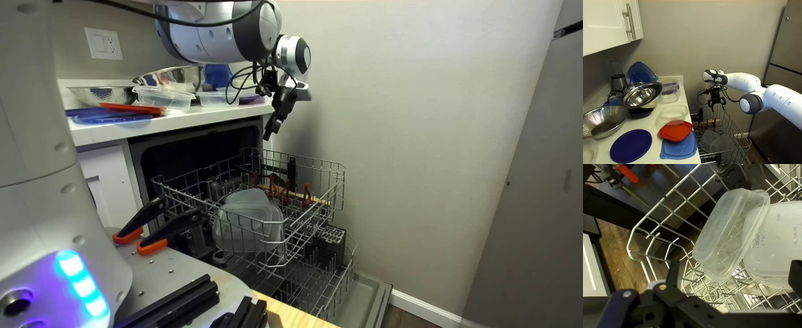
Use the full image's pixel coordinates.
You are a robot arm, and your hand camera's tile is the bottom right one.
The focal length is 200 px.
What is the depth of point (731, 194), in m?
0.43
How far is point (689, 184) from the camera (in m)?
1.40
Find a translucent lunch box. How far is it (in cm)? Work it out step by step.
Position in the image: (724, 235)
Edge pixels: (707, 219), (751, 243)
Size in the image = √((751 - 707)² + (243 - 219)²) = 50 px
True size ≈ 10.9 cm
Depth = focal length × true size / size in the image = 200 × 10.9 / 50 = 43.6 cm
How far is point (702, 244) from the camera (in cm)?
42.2
